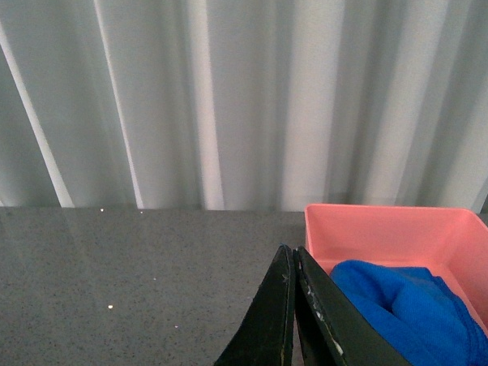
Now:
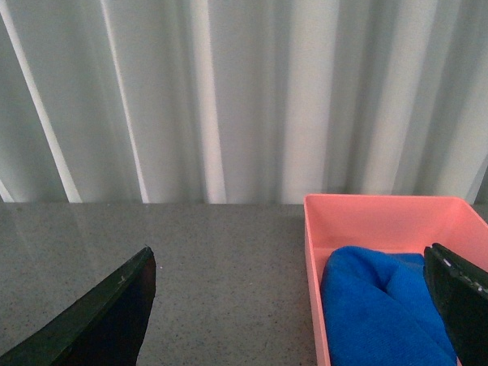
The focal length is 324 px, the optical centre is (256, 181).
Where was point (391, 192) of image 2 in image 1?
[396, 199]
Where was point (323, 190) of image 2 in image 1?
[324, 197]
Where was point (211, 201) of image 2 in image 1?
[208, 207]
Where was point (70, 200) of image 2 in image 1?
[62, 205]
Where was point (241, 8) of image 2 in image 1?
[241, 7]
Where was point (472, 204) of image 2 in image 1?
[479, 214]
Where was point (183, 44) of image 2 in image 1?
[180, 44]
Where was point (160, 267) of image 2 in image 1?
[153, 278]
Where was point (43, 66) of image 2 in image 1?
[32, 65]
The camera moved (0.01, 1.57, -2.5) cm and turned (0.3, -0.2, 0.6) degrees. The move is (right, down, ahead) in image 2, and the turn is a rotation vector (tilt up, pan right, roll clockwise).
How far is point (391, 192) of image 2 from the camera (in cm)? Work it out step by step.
Match in image 1: (396, 199)
Lens distortion: small
With the camera's turn undone = (396, 199) rotated by (-0.3, 0.2, -0.6) degrees = (398, 199)
Disparity in x = 398 − 391 = 7 px, too small to triangulate
Depth ≈ 65.8 cm
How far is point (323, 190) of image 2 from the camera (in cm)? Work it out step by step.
Match in image 1: (324, 197)
Lens distortion: small
With the camera's turn undone = (324, 197) rotated by (-0.3, 0.2, -0.6) degrees = (325, 198)
Disparity in y = 198 − 190 = 8 px, too small to triangulate
Depth ≈ 68.6 cm
